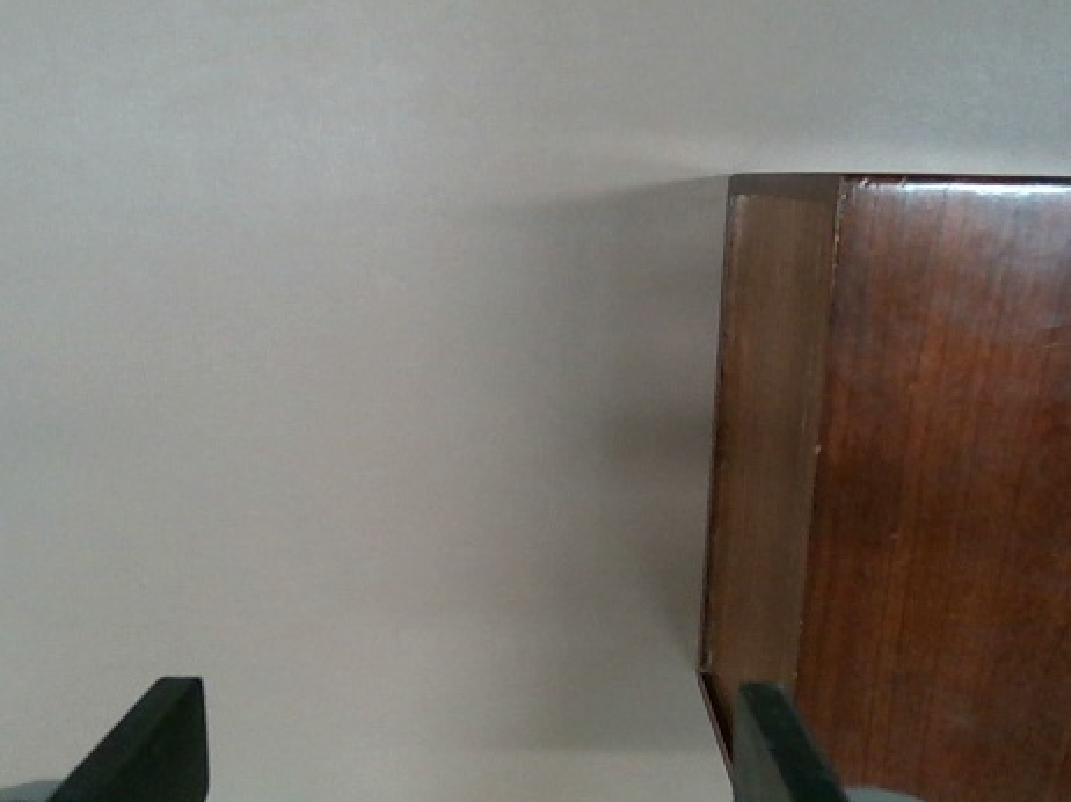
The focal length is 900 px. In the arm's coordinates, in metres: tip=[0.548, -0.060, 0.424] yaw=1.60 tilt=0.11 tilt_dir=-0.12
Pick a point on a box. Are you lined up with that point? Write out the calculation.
Box: at (1030, 520)
Going straight down, the gripper lands at: (520, 359)
Error right in the image ≈ 0.224 m
Error up in the image ≈ -0.042 m
Image right, in the arm's axes = (cos(yaw), sin(yaw)) = (cos(1.60), sin(1.60)) = (-0.029, 1.000)
Image up, in the arm's axes = (-sin(yaw), cos(yaw)) = (-1.000, -0.029)
Move = error right × image right + error up × image up = 0.224 × (-0.029, 1.000) + (-0.042) × (-1.000, -0.029) = (0.036, 0.225) m
Goal = tip + move = (0.548, -0.060) + (0.036, 0.225) = (0.584, 0.165) m
Distance to move = √(0.036² + 0.225²) = 0.228 m
Lined up (within 0.02 m)? 0.228 ≥ 0.02, so no
